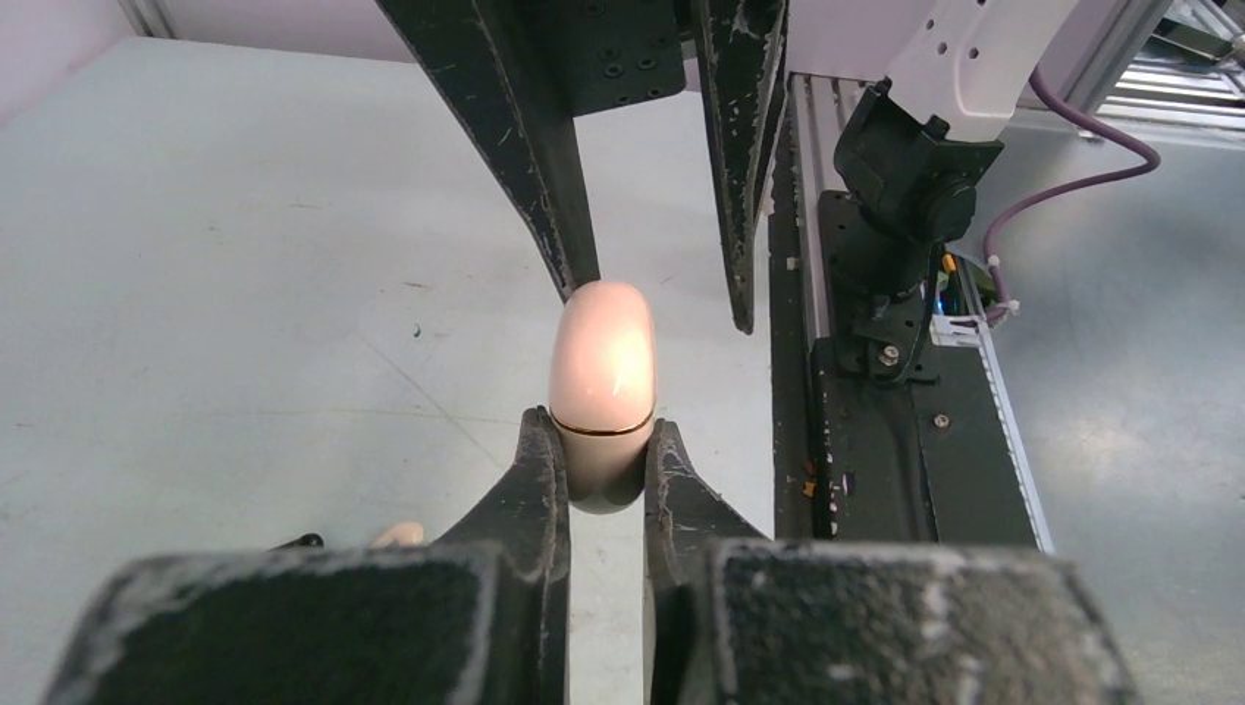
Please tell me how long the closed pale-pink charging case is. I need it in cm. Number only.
5.0

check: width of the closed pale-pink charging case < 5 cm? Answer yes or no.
Yes

